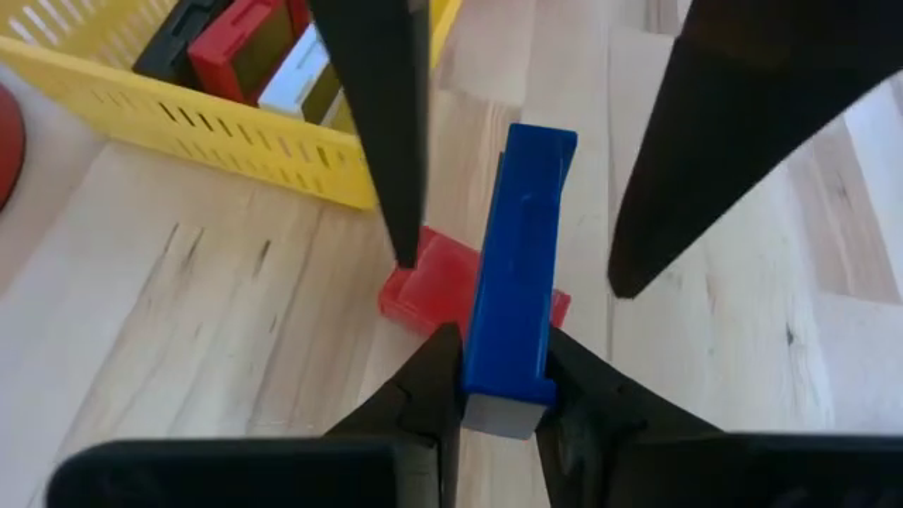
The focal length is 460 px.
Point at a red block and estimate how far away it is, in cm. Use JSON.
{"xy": [428, 294], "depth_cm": 16.1}
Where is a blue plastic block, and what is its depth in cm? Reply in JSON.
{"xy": [510, 390], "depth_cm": 7.4}
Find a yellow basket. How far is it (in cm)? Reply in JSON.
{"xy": [74, 41], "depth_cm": 17.8}
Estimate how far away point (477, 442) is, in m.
0.156
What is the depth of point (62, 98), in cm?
16.3
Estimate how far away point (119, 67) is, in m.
0.198
